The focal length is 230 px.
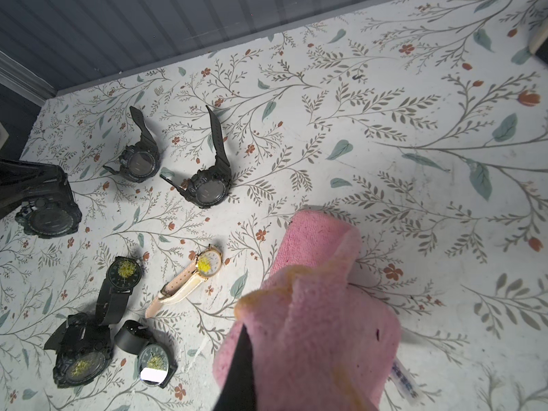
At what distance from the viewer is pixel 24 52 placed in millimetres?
500

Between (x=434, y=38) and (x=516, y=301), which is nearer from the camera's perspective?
(x=516, y=301)

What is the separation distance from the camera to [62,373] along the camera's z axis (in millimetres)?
247

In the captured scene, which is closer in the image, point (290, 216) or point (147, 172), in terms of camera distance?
point (290, 216)

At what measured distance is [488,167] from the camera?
0.742ft

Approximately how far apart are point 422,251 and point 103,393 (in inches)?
15.54

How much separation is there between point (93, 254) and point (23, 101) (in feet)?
1.68

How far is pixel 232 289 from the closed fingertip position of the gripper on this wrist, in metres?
0.18

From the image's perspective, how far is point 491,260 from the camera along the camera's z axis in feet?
0.68

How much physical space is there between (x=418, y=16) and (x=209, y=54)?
1.057 feet

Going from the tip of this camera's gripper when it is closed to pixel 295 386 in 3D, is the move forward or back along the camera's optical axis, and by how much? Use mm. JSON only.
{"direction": "back", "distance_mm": 36}

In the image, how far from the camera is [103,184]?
15.59 inches

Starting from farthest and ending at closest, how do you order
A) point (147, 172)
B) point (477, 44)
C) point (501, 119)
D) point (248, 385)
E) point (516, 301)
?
1. point (147, 172)
2. point (477, 44)
3. point (501, 119)
4. point (516, 301)
5. point (248, 385)

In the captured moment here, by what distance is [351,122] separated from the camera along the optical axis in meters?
0.28

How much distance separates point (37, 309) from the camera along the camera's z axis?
1.162 ft

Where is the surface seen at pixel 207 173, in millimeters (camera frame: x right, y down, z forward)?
(-79, -35, 268)

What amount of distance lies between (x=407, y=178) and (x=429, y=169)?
22 millimetres

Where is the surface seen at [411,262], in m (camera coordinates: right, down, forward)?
(0.128, 0.049, 0.222)

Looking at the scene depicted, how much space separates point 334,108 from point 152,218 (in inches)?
11.54

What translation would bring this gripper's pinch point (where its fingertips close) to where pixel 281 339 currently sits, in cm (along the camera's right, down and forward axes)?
(0.6, -1.2, -2.6)

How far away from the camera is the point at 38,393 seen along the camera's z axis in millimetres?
307

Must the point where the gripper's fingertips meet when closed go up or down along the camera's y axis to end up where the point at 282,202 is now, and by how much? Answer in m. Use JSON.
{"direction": "up", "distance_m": 0.052}

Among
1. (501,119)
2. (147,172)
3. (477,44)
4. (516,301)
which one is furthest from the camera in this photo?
(147,172)

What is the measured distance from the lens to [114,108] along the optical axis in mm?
456

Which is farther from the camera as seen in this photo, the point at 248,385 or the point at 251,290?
the point at 251,290

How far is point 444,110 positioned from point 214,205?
28.1cm

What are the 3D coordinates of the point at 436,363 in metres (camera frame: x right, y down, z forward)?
(0.132, 0.120, 0.197)
